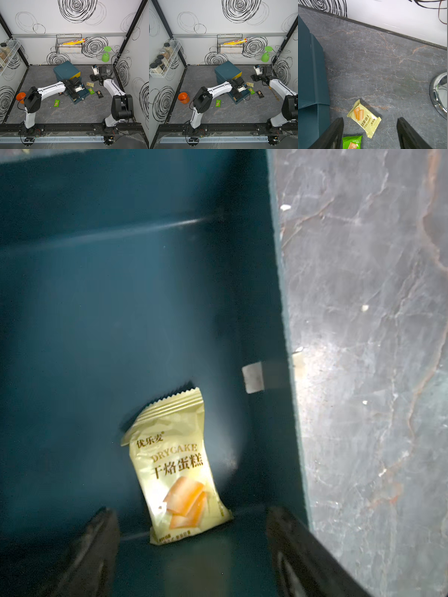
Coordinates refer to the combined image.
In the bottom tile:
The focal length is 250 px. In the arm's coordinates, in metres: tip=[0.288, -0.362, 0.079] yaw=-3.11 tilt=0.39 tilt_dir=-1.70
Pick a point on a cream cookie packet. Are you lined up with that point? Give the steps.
Cream cookie packet: pixel (177, 470)
Going straight down, the gripper lands at: (186, 457)
Error right in the picture ≈ -0.006 m
Error up in the picture ≈ -0.008 m
Picture right, in the arm's axes = (cos(yaw), sin(yaw)) = (cos(-3.11), sin(-3.11)) = (-1.000, -0.032)
Picture up, in the arm's axes = (-sin(yaw), cos(yaw)) = (0.032, -1.000)
Move = error right * picture right + error up * picture up = -0.006 * (-1.000, -0.032) + (-0.008) * (0.032, -1.000) = (0.006, 0.008) m
Target = tip + move = (0.288, -0.362) + (0.006, 0.008) = (0.294, -0.354) m
Distance to move = sqrt(0.006^2 + 0.008^2) = 0.010 m
Lined up (within 0.02 m)? 0.010 < 0.02, so yes
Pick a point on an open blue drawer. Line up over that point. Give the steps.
Open blue drawer: pixel (30, 324)
Going straight down, the gripper lands at: (186, 457)
Error right in the picture ≈ -0.091 m
Error up in the picture ≈ 0.076 m
Picture right, in the arm's axes = (cos(yaw), sin(yaw)) = (cos(-3.11), sin(-3.11)) = (-1.000, -0.032)
Picture up, in the arm's axes = (-sin(yaw), cos(yaw)) = (0.032, -1.000)
Move = error right * picture right + error up * picture up = -0.091 * (-1.000, -0.032) + 0.076 * (0.032, -1.000) = (0.093, -0.073) m
Target = tip + move = (0.288, -0.362) + (0.093, -0.073) = (0.381, -0.435) m
Distance to move = sqrt(0.093^2 + (-0.073)^2) = 0.118 m
Lined up already (within 0.02 m)? 0.118 >= 0.02, so no
